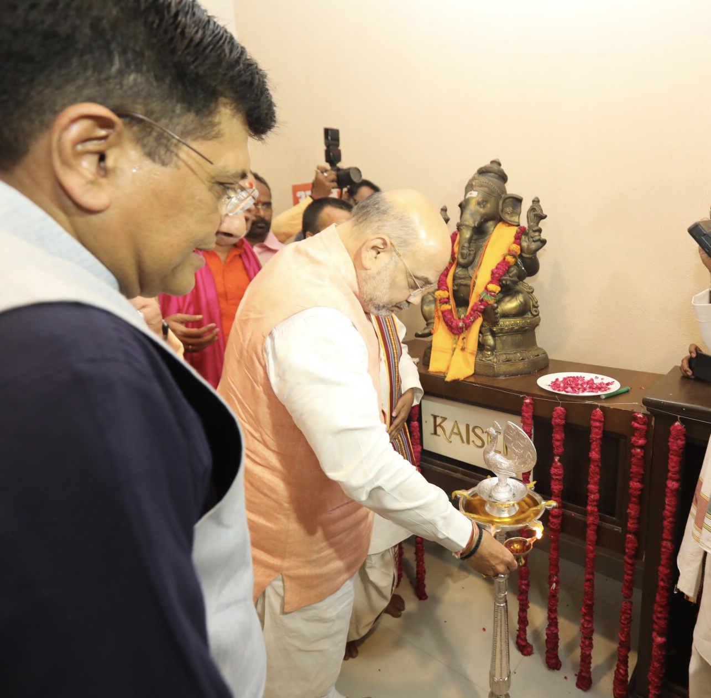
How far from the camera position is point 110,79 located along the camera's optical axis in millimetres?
427

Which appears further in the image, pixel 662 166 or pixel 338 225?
pixel 662 166

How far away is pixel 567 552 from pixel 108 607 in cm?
249

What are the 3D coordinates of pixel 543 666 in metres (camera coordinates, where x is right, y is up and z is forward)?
(0.67, -1.13, 1.83)

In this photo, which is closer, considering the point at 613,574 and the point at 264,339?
the point at 264,339

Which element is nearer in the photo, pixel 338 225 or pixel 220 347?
pixel 338 225

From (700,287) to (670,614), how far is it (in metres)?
1.11

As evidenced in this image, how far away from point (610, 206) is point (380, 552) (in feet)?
5.18

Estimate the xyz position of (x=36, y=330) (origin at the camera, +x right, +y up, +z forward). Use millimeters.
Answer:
(-186, 11, 301)

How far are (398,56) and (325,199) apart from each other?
35.5 inches

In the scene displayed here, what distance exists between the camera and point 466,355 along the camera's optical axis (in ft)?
6.43

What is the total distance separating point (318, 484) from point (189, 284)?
2.59ft

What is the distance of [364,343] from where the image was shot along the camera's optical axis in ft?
3.86

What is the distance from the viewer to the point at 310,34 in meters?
2.99

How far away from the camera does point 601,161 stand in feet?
6.53

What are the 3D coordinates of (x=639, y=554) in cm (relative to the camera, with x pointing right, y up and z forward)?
(89, -64, 162)

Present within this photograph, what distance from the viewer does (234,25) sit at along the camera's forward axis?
3.52m

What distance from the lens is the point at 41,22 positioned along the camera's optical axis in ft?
1.29

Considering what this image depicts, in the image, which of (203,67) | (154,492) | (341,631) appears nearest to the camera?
(154,492)

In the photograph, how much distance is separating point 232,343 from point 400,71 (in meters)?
1.94

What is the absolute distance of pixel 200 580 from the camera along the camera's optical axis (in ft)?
1.50

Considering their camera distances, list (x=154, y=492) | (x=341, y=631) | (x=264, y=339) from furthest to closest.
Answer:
(x=341, y=631)
(x=264, y=339)
(x=154, y=492)

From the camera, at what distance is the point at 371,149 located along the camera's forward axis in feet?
9.22
